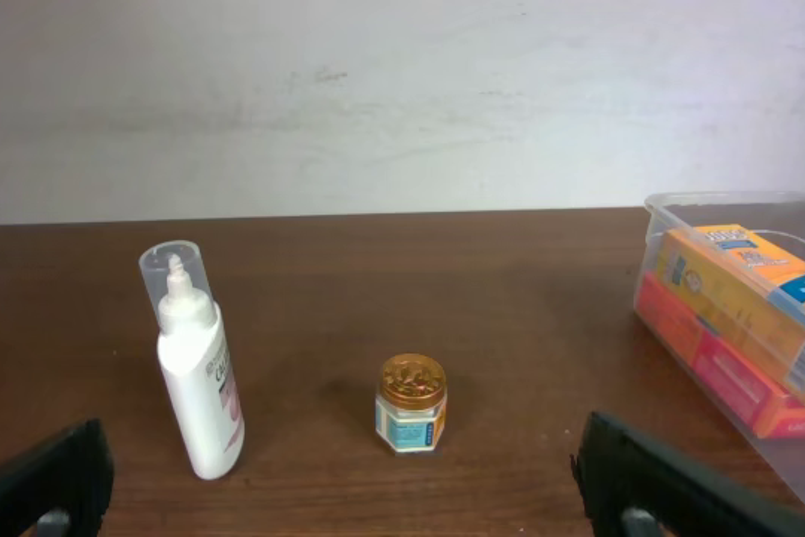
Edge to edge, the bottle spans 1.4 inches.
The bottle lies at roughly 9.8 inches from the camera.
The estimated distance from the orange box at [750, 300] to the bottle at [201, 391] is 12.9 inches.
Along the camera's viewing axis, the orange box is 11.6 inches out.
